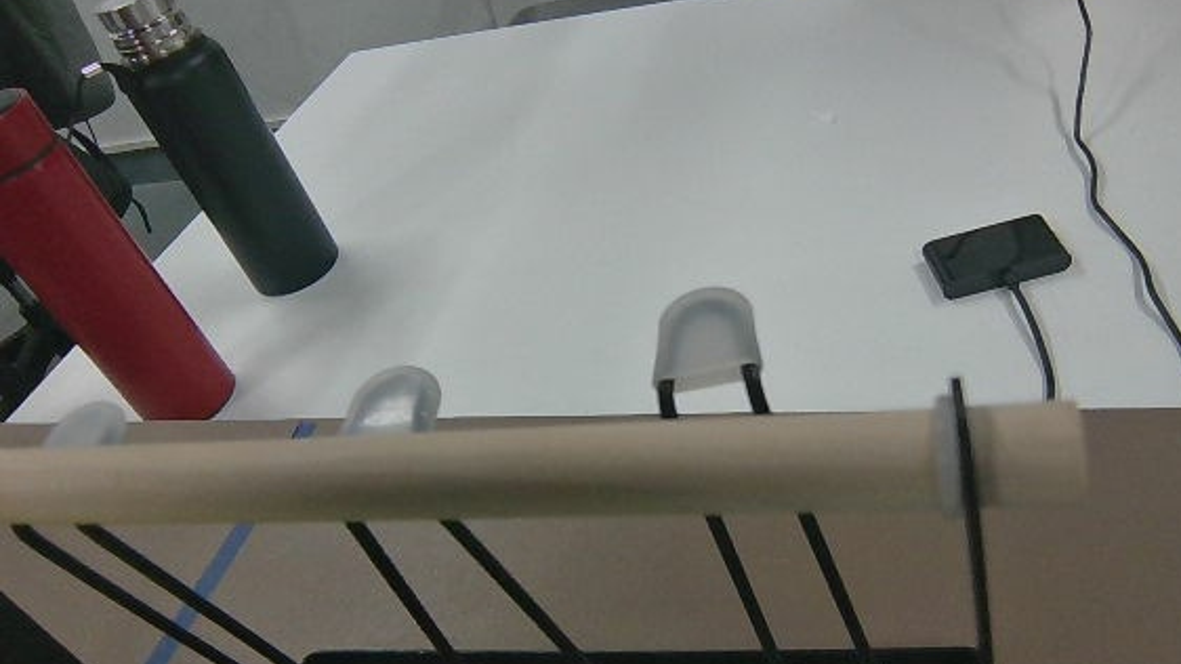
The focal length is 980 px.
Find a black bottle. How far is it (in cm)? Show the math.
Position in the image: (179, 80)
Edge pixels: (174, 165), (255, 109)
Apparent size = √((255 - 174)² + (165 - 109)²) = 98 px
Real size ≈ 6.9 cm
Depth = focal length · real size / apparent size = 980 · 6.9 / 98 = 69.0 cm
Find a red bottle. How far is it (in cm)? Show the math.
Position in the image: (68, 244)
Edge pixels: (41, 301), (129, 236)
Apparent size = √((129 - 41)² + (301 - 236)²) = 109 px
Real size ≈ 6.3 cm
Depth = focal length · real size / apparent size = 980 · 6.3 / 109 = 56.6 cm
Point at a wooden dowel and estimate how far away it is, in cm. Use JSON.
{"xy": [778, 461], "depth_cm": 13.5}
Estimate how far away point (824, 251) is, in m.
0.637
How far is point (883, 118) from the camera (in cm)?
74.0
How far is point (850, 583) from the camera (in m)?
0.326
